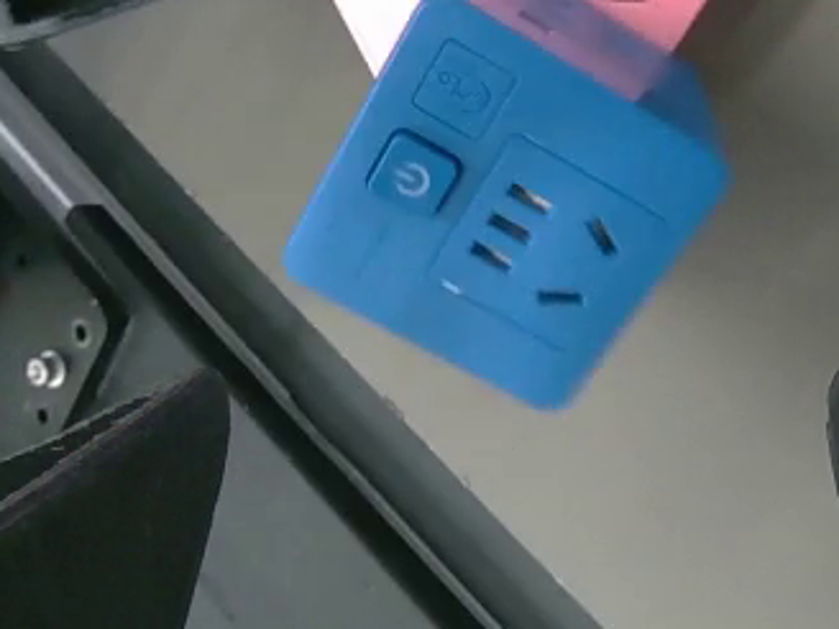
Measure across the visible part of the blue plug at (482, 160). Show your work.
Physical size: about 5.4 cm
Edge pixels: (370, 98), (669, 265)
Size in pixels = sqrt((669 - 370)^2 + (265 - 98)^2) = 342 px
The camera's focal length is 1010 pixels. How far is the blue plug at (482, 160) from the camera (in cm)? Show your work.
Depth = focal length * physical size / size in pixels = 1010 * 5.4 / 342 = 15.9 cm
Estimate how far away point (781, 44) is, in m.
0.227
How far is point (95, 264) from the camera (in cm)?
34.6
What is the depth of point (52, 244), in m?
0.346
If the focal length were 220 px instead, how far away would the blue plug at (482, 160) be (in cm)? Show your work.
Depth = focal length * physical size / size in pixels = 220 * 5.4 / 342 = 3.5 cm
